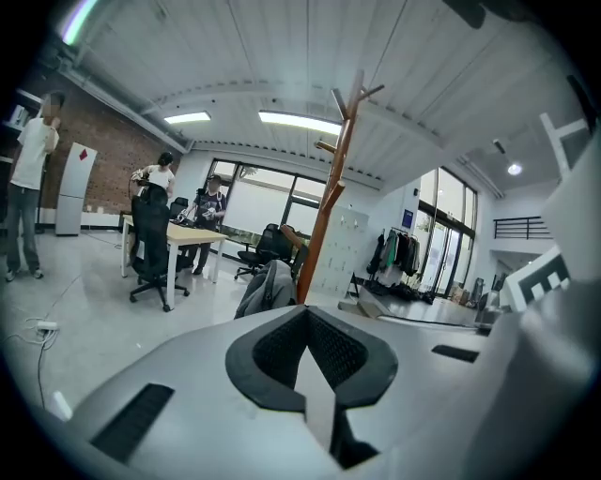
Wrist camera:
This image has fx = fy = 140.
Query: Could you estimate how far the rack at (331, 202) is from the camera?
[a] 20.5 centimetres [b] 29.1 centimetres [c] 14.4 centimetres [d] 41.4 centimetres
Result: [b] 29.1 centimetres
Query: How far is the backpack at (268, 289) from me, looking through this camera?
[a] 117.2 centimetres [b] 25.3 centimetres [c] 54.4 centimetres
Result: [b] 25.3 centimetres
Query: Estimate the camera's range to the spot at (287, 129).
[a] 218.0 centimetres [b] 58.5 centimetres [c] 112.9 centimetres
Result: [a] 218.0 centimetres
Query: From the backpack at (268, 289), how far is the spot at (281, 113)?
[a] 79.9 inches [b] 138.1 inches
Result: [a] 79.9 inches
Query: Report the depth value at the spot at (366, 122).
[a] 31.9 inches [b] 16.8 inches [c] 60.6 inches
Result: [c] 60.6 inches
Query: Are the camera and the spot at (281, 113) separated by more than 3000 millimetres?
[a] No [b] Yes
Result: [a] No
